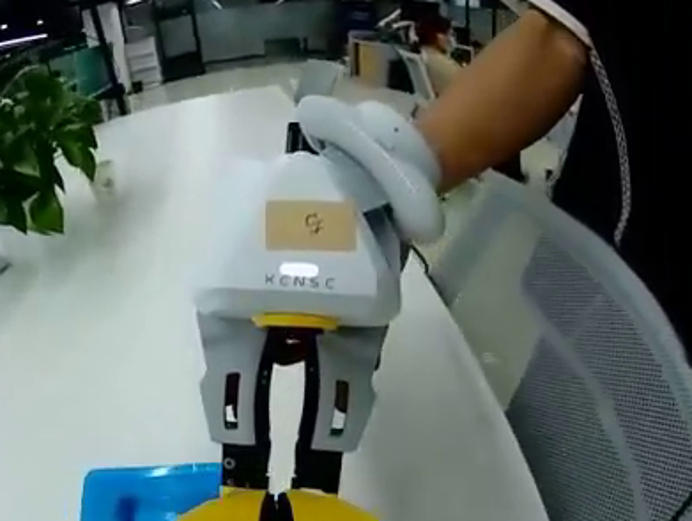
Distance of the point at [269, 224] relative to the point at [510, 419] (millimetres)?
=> About 411 mm.
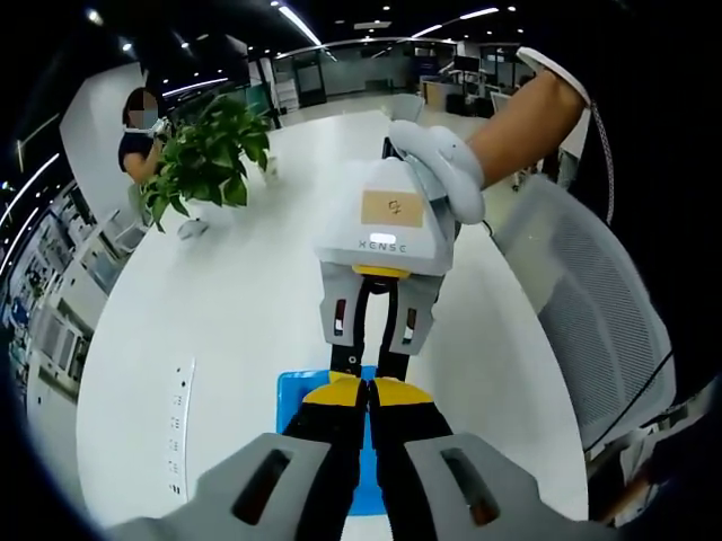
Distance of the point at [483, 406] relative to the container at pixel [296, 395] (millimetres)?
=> About 234 mm.
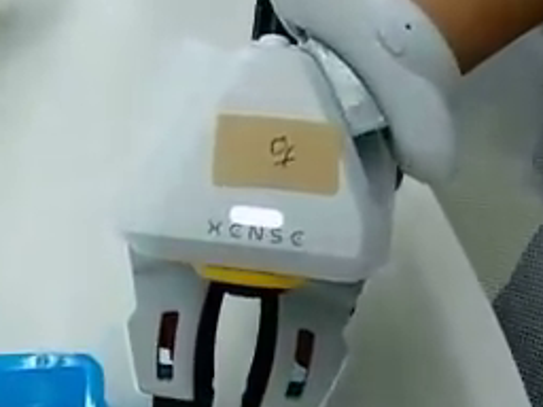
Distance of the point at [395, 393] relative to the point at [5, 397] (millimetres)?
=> About 220 mm.
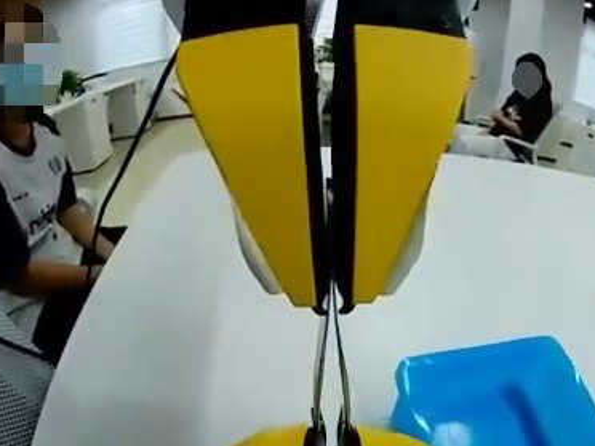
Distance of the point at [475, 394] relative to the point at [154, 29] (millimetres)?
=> About 4673 mm.
